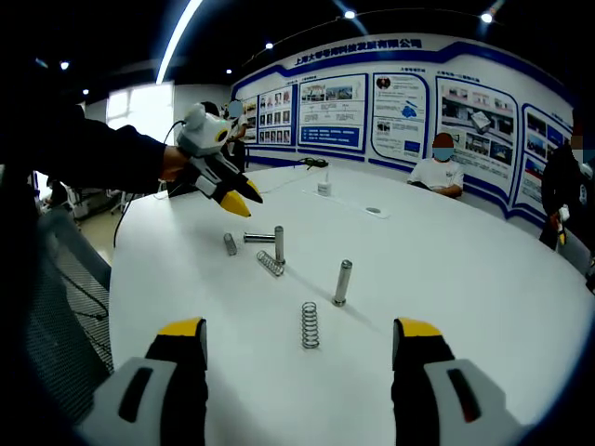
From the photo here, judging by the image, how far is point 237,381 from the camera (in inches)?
4.79

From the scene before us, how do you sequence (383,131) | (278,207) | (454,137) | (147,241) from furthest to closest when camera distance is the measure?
1. (383,131)
2. (454,137)
3. (278,207)
4. (147,241)

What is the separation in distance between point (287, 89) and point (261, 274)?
133.88 inches

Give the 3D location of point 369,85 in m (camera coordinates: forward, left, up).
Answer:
(1.753, -0.821, 1.728)

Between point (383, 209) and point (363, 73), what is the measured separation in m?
2.284

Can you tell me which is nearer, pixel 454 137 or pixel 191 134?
pixel 191 134

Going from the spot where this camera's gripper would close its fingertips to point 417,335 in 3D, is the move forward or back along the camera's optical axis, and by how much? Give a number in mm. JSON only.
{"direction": "back", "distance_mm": 44}

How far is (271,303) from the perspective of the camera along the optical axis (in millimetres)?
211

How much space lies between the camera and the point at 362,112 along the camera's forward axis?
1.986m

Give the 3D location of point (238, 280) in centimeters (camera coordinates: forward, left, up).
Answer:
(24.4, 8.2, -6.6)

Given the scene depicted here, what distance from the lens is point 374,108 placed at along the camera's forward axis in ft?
6.080

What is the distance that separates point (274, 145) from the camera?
3.334m

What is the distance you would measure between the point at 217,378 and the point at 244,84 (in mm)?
4947

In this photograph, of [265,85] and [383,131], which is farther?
[265,85]

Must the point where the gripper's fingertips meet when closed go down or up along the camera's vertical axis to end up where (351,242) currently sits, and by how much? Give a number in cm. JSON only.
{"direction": "up", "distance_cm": 4.0}

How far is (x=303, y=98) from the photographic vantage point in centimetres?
251.4

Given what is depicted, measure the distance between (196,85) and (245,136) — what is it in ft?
6.549

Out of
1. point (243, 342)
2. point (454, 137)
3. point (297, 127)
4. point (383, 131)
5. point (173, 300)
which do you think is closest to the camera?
point (243, 342)

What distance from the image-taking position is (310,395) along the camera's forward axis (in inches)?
4.54

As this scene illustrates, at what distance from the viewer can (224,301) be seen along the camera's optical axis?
8.14 inches

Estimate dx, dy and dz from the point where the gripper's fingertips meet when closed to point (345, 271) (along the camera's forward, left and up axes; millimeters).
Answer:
(64, -41, 20)

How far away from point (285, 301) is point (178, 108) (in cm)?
505.4

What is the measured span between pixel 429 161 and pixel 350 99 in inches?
51.13

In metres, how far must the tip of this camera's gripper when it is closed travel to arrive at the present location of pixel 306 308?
0.087

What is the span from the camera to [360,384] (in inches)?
4.83

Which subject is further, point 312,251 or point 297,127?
point 297,127

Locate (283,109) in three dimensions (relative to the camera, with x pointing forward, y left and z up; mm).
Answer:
(2885, 299, 2069)
